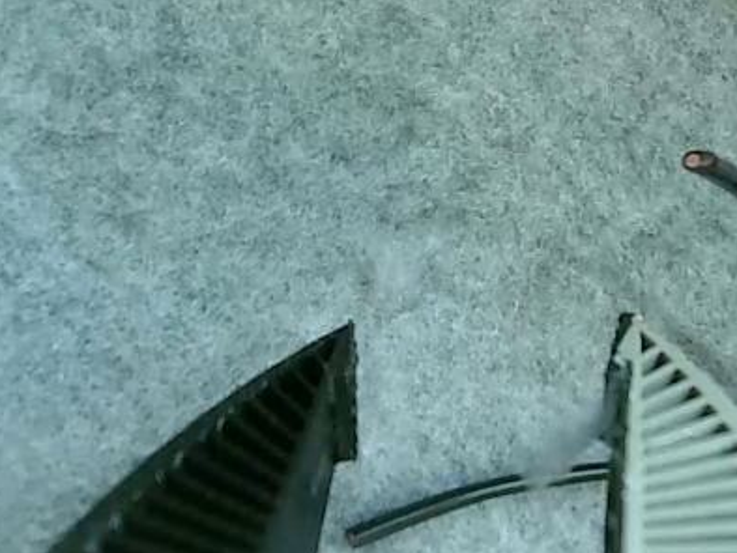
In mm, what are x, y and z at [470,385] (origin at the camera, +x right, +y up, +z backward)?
(19, -21, -159)

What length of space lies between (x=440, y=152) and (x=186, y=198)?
5.0cm

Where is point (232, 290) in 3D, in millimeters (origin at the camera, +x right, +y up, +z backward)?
(-23, -2, -148)

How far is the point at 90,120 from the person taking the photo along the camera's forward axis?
144 millimetres

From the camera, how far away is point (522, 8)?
178 mm

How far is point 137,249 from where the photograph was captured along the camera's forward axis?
0.14m

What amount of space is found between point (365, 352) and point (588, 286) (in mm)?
50

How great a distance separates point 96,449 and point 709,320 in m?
0.13

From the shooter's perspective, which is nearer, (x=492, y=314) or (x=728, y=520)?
(x=728, y=520)

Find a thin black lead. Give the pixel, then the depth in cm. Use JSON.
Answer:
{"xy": [446, 505], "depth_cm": 15.0}

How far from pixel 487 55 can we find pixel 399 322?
60mm

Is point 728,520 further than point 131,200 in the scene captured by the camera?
No

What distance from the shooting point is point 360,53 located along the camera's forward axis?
0.535ft

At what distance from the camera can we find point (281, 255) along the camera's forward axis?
0.497ft

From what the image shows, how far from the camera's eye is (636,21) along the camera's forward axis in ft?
0.61

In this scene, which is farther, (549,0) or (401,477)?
(549,0)

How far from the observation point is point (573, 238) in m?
0.17

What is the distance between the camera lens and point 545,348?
0.544 ft
